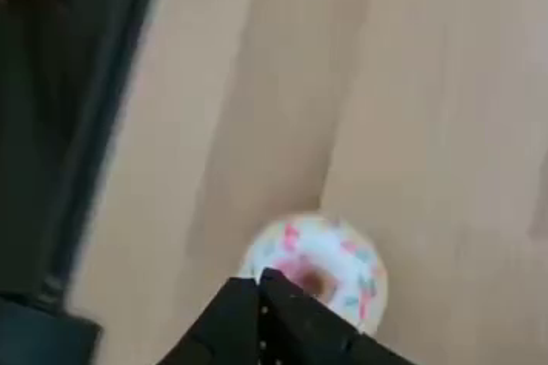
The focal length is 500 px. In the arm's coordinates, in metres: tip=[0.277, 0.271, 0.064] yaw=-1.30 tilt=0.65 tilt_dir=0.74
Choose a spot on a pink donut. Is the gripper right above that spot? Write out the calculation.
Pink donut: at (330, 267)
Spot straight below the gripper: (297, 297)
Gap right in the picture ≈ 0.012 m
Gap up in the picture ≈ 0.008 m
Picture right, in the arm's axes = (cos(yaw), sin(yaw)) = (cos(-1.30), sin(-1.30)) = (0.267, -0.964)
Picture up, in the arm's axes = (-sin(yaw), cos(yaw)) = (0.964, 0.267)
Move = gap right * picture right + gap up * picture up = 0.012 * (0.267, -0.964) + 0.008 * (0.964, 0.267) = (0.011, -0.009) m
Target = tip + move = (0.277, 0.271) + (0.011, -0.009) = (0.288, 0.262) m
Distance to move = sqrt(0.011^2 + (-0.009)^2) = 0.014 m
Lined up (within 0.02 m)? 0.014 < 0.02, so yes
